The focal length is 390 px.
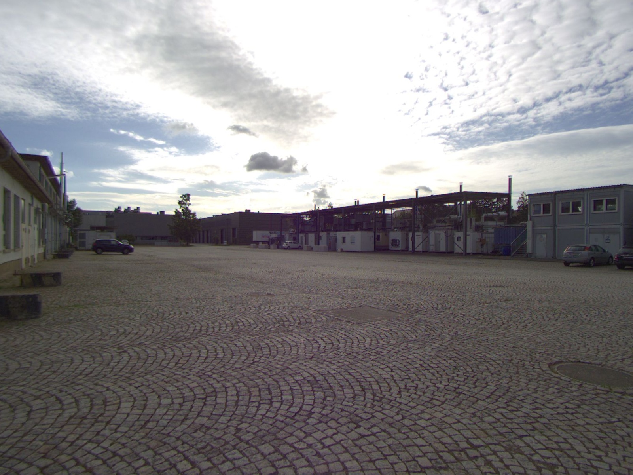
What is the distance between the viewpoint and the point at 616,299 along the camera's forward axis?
9.64 meters

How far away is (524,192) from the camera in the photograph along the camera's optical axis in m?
37.7

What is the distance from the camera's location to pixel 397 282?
1316cm

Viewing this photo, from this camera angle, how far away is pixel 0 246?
1354 cm

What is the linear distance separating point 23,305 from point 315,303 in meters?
5.66

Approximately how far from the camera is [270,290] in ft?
37.0

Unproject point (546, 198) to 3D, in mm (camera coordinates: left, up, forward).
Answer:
(-20755, 3357, 36112)

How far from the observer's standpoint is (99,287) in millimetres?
10766

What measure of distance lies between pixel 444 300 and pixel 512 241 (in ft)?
121

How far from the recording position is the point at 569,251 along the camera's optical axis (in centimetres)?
2767

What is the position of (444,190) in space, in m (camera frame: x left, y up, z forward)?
(-14.94, 5.22, 46.34)

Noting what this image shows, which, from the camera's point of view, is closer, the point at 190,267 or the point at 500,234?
the point at 190,267

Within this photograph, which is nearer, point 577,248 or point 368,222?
point 577,248

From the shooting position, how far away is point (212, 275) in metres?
15.6

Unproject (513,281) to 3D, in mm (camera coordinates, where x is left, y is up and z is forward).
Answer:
(-6651, -1435, 13477)

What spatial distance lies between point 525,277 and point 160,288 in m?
12.8

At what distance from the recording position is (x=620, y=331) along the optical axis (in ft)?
21.9

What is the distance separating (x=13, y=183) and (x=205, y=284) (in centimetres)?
1072

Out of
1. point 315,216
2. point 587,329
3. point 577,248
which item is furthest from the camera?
point 315,216

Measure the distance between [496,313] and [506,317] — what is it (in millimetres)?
509

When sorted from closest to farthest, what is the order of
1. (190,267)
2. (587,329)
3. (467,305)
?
(587,329), (467,305), (190,267)

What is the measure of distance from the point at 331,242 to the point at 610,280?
48.3 metres

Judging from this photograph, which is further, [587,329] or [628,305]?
[628,305]
